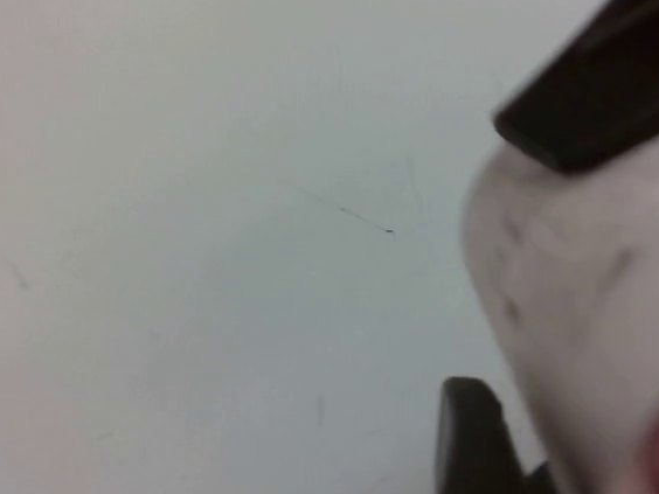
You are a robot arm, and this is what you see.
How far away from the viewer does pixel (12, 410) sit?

39.8 centimetres

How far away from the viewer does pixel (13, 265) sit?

38.8 centimetres

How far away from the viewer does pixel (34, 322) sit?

39.9 centimetres

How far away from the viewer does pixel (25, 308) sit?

39.5 centimetres

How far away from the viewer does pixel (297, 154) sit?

43.6 centimetres

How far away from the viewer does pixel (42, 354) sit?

40.3 centimetres

